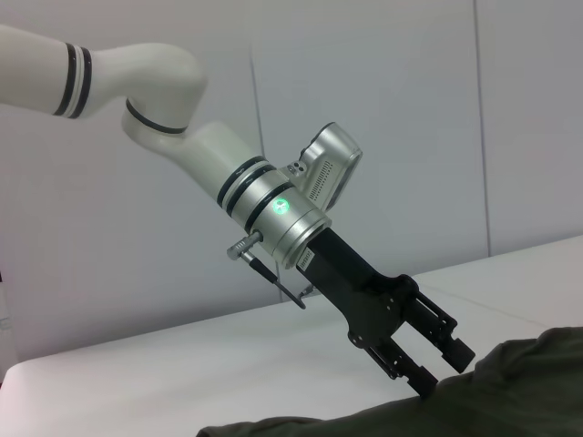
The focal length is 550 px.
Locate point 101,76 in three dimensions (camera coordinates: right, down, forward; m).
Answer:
(-0.157, -0.115, 0.446)

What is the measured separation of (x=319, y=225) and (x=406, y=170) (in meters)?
0.549

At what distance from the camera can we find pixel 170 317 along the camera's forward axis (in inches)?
33.84

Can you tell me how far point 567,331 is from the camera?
0.583 m

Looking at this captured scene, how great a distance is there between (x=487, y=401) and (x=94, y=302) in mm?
580

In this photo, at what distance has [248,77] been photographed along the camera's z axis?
0.873 m

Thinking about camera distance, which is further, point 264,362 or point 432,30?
point 432,30

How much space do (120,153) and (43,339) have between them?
0.287m

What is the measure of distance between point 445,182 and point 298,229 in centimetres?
60.7

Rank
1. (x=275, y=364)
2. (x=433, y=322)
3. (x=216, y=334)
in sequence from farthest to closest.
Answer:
(x=216, y=334) → (x=275, y=364) → (x=433, y=322)

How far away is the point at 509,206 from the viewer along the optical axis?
3.426 feet

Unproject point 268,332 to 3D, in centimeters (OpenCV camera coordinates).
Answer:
(-3.8, 14.8, 72.8)

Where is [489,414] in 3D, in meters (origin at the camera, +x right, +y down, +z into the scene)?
(0.150, 0.151, 0.435)

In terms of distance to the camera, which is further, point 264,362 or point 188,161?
point 264,362

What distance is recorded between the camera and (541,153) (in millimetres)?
1048

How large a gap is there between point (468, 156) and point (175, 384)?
2.197 feet

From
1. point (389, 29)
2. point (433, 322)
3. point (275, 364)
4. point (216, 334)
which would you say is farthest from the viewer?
point (389, 29)

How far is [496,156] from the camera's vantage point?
1.023 m

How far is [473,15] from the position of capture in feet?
3.189

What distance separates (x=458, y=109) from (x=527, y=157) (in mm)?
173

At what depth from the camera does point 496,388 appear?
46.6cm

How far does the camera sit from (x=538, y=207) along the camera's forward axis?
1.062m

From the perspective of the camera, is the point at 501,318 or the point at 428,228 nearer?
the point at 501,318
